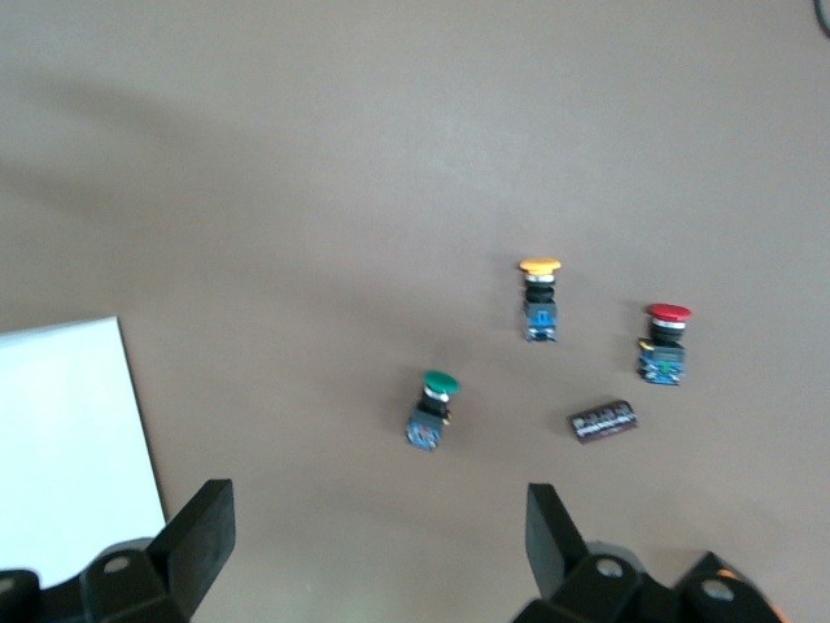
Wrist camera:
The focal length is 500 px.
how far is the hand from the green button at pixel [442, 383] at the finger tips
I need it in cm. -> roughly 35.9 cm
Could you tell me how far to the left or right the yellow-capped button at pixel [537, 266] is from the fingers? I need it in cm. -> 12.9 cm right
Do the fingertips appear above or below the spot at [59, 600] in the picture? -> above
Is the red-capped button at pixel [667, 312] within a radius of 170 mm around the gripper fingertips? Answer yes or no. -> no
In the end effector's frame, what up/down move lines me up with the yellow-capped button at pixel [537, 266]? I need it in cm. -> 6.7 cm up
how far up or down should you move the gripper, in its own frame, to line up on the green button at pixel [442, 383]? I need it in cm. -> 5.4 cm down
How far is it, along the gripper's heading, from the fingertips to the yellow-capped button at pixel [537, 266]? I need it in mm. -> roughly 330 mm
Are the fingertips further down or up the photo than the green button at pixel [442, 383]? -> down
